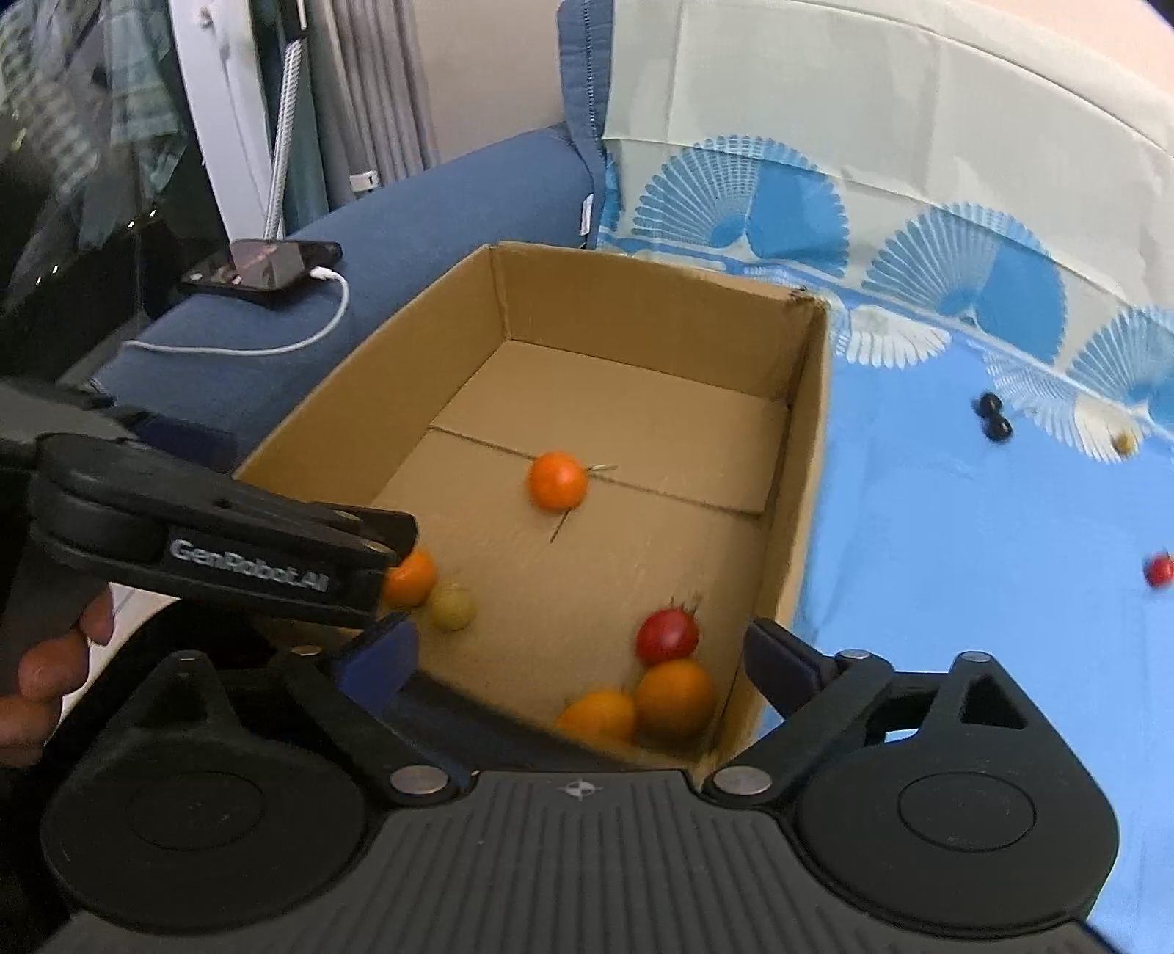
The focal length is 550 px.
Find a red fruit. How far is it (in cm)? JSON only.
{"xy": [670, 634], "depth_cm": 27.6}
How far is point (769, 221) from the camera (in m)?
0.577
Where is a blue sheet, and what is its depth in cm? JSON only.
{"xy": [952, 541], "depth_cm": 35.7}
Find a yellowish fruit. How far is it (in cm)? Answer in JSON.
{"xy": [454, 607], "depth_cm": 30.0}
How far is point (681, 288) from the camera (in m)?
0.400
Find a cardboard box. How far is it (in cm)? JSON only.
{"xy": [682, 379], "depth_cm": 45.6}
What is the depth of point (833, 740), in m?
0.064
